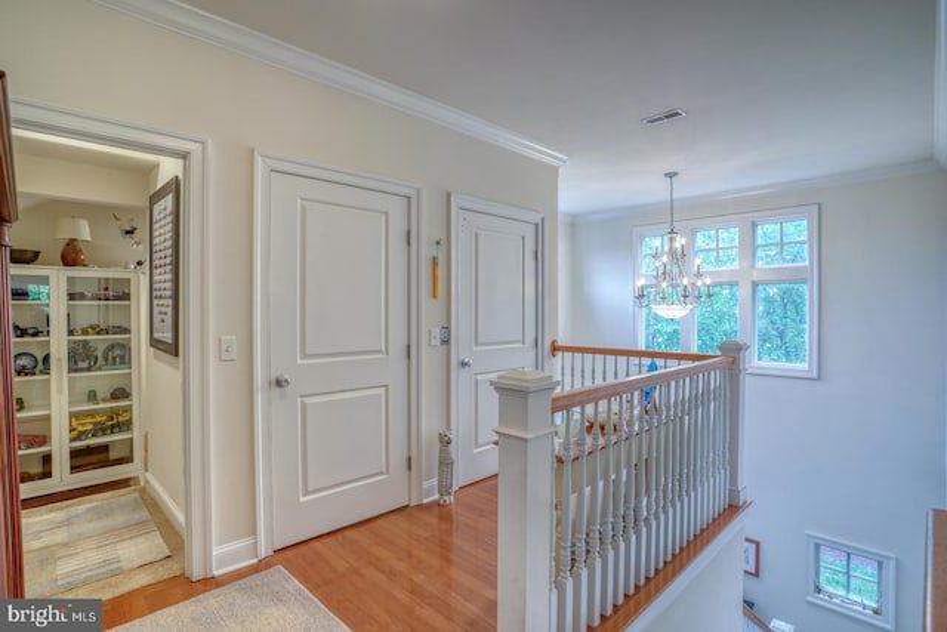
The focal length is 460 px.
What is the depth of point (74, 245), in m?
3.520
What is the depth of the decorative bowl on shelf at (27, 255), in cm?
332.8
